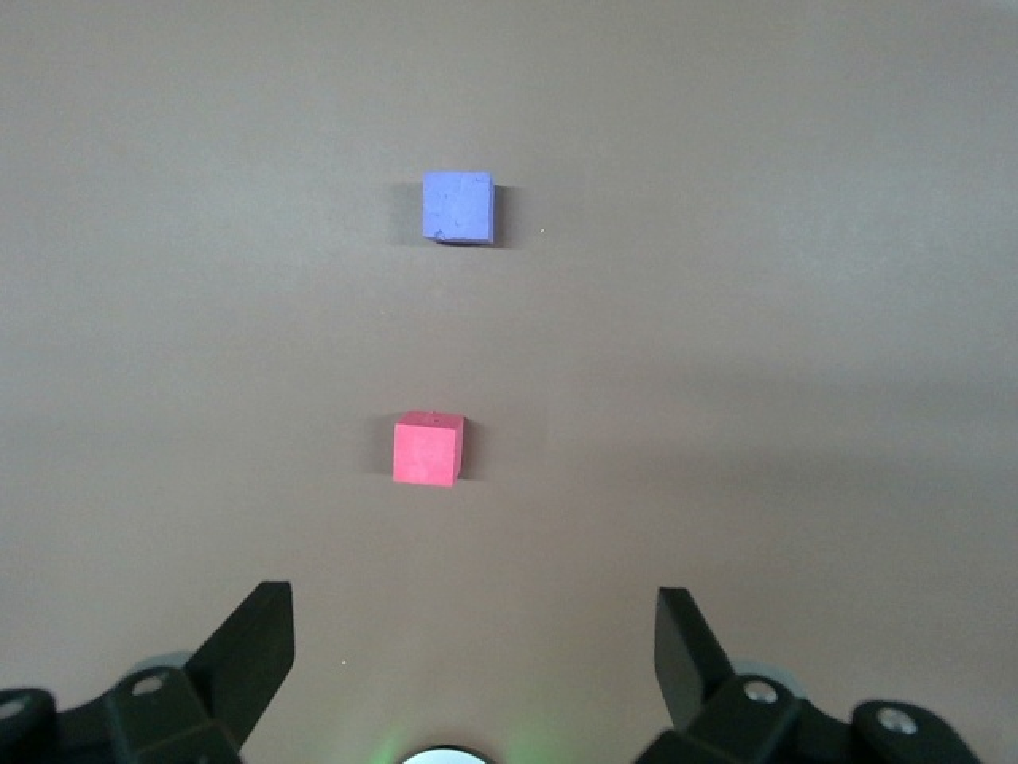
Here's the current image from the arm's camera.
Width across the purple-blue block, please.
0.06 meters.
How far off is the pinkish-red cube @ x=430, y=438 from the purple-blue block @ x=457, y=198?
0.23 meters.
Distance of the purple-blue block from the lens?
0.56 meters.
